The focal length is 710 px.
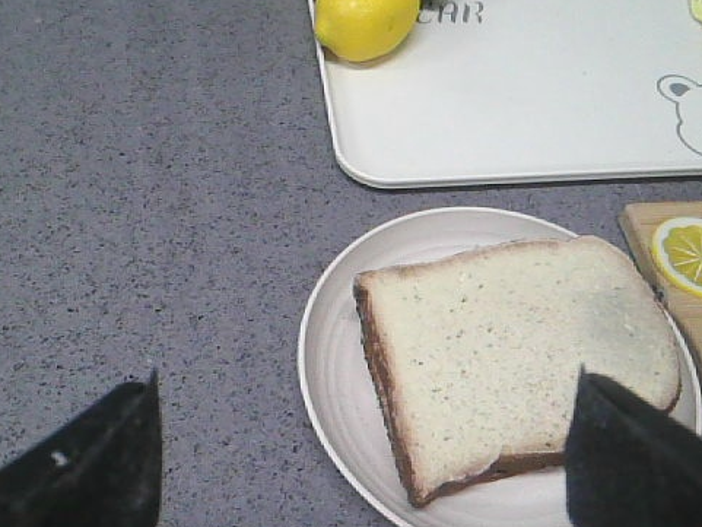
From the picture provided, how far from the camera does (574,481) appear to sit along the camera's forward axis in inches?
4.12

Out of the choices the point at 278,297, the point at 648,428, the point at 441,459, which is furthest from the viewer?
the point at 278,297

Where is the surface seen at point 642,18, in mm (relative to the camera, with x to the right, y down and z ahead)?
(243, -204, 594)

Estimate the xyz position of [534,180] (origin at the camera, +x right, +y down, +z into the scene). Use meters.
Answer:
(0.119, -0.054, 0.460)

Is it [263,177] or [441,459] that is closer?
[441,459]

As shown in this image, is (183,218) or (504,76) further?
(504,76)

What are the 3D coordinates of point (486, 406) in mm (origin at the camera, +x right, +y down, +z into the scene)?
(61, 64, 320)

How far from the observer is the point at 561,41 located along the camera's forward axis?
0.57m

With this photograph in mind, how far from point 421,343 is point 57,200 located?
0.779 ft

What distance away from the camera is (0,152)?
44.7 centimetres

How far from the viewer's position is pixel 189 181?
444 mm

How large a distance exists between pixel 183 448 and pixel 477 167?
25.7cm

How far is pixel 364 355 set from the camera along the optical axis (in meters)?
0.38

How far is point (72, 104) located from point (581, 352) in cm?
35.8

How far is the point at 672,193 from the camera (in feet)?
1.55

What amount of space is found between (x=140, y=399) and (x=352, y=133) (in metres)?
0.40

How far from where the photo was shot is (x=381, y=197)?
0.45 m

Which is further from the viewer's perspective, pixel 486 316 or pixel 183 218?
pixel 183 218

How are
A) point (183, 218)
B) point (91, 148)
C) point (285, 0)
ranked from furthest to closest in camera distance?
point (285, 0) → point (91, 148) → point (183, 218)

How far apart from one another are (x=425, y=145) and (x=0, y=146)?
0.27 m

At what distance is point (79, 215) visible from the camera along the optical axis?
0.42m

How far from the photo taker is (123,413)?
0.306 feet

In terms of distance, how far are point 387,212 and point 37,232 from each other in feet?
0.67
